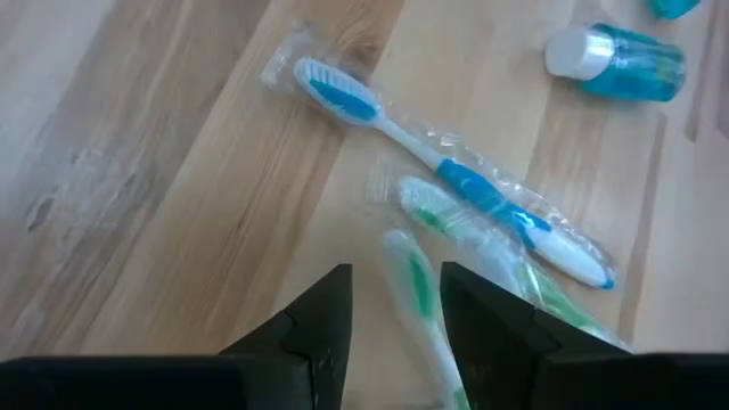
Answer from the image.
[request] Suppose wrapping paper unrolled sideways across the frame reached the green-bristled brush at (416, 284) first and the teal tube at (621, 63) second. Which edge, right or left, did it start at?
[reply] left
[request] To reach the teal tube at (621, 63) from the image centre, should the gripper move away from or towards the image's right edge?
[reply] towards
